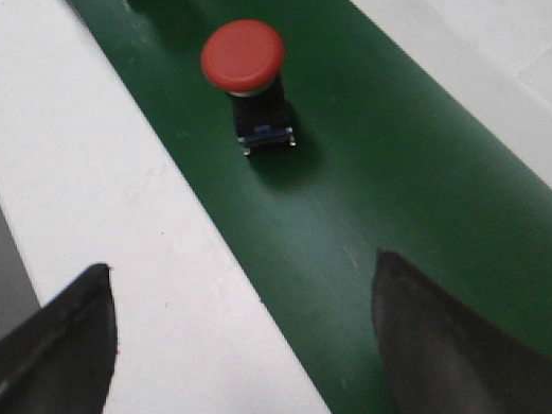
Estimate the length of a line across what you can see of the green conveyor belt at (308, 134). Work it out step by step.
Real span ~ 14.2 cm
Edges: (202, 203), (416, 65)
Span in the image = sqrt((416 - 202)**2 + (203 - 65)**2) = 255 px
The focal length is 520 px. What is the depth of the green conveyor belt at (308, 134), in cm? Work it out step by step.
Distance from the camera = focal length * real span / span in the image = 520 * 14.2 / 255 = 29.0 cm
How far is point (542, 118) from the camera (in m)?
0.34
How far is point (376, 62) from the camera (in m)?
0.30
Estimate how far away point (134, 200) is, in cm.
37.3
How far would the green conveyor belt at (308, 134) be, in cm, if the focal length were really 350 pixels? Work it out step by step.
Distance from the camera = focal length * real span / span in the image = 350 * 14.2 / 255 = 19.5 cm
